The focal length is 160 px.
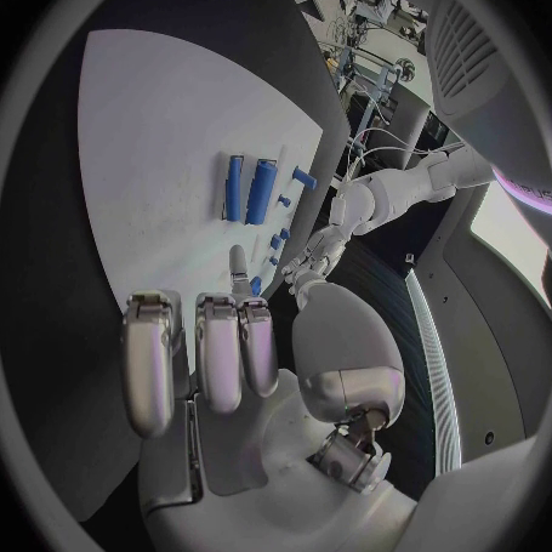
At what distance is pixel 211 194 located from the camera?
0.149 metres

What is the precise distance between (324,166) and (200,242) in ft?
1.494

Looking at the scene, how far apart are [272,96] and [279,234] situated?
24.6cm

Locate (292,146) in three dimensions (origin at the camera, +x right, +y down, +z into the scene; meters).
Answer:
(0.027, -0.170, 0.235)

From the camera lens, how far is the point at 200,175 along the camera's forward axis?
0.414 ft

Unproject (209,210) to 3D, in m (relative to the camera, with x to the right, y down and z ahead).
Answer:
(-0.069, -0.055, 0.157)

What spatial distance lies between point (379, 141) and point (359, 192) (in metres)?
1.386

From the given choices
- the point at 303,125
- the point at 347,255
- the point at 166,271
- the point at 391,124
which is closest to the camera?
the point at 166,271

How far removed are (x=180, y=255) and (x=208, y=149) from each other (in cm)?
8.5

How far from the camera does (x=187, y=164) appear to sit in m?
0.109

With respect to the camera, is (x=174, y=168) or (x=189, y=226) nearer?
(x=174, y=168)

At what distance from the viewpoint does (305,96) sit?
193 mm

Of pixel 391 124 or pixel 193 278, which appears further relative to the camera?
pixel 391 124

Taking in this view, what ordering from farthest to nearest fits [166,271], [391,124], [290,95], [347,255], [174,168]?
[347,255]
[391,124]
[290,95]
[166,271]
[174,168]

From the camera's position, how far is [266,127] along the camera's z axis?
165mm

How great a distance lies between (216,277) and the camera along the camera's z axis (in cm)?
22.0

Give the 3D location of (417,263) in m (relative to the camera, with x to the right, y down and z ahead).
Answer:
(2.765, -0.195, 2.467)

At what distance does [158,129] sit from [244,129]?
3.57 inches

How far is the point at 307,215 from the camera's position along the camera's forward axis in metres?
0.568

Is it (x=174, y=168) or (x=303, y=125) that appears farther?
(x=303, y=125)

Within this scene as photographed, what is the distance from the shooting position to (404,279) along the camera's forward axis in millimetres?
2658

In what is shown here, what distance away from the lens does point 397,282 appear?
7.886ft

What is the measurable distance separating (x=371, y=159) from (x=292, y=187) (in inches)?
84.09
